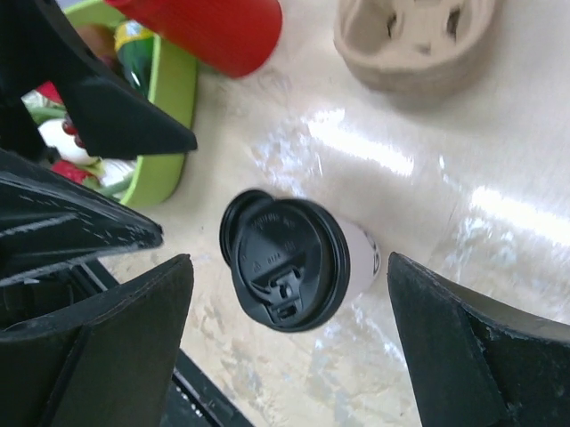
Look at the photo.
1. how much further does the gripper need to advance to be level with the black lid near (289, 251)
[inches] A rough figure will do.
about 2 inches
